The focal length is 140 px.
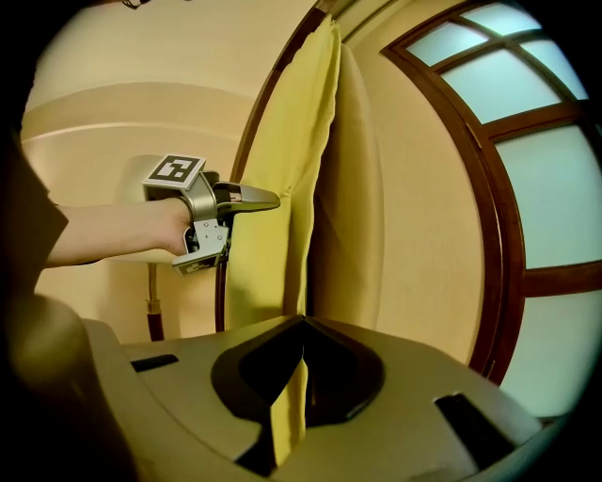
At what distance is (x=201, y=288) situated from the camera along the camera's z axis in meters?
0.294

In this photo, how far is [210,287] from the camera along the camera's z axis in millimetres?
299
